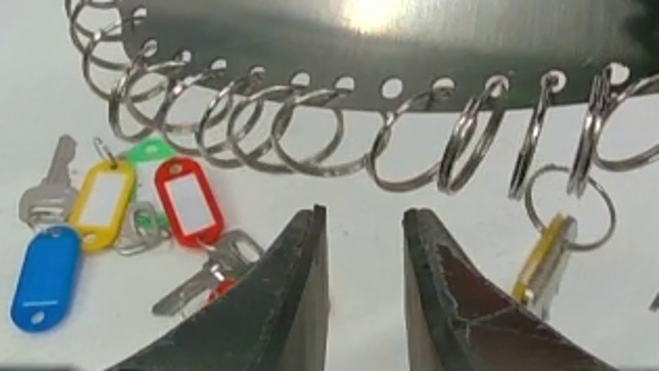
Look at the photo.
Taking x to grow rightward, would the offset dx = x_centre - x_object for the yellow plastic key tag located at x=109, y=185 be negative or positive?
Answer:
positive
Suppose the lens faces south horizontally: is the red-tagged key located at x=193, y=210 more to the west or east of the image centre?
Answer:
east
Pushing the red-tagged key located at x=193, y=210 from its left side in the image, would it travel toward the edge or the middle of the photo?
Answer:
the middle
